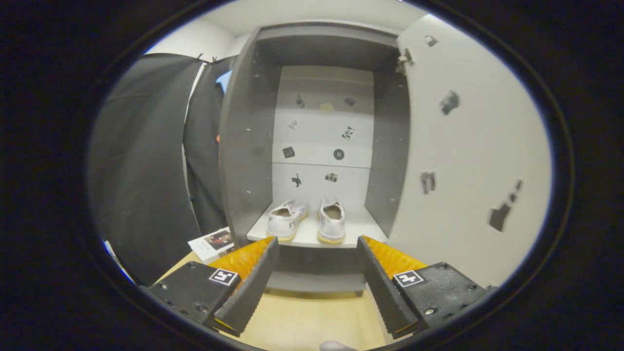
Between the shoe cabinet at (238, 146) and pixel (253, 206), which is at greater depth?

That's pixel (253, 206).

Can you see whether pixel (343, 295) or pixel (292, 243) is farther from the camera?

Pixel (343, 295) is further.

Tell me if pixel (300, 119) is beyond 90 centimeters from the camera. Reply YES or NO.

NO

